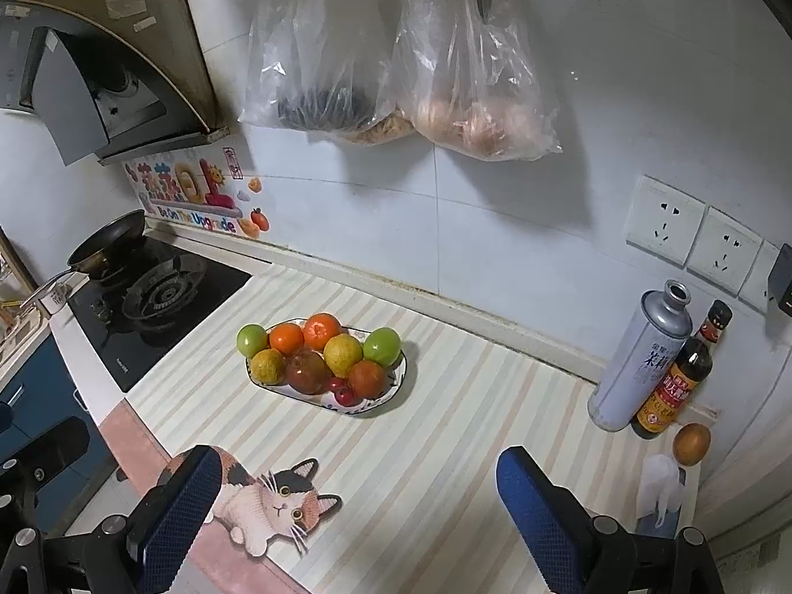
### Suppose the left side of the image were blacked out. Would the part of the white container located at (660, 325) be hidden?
No

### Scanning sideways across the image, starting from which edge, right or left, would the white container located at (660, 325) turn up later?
Left

